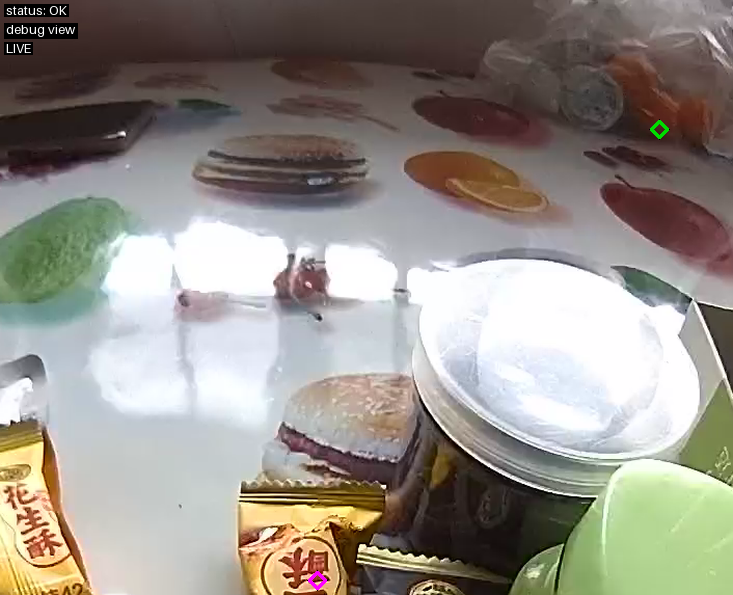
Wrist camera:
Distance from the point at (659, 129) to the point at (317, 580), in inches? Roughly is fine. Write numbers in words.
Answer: Seventeen inches
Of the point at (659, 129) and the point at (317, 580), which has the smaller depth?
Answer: The point at (317, 580)
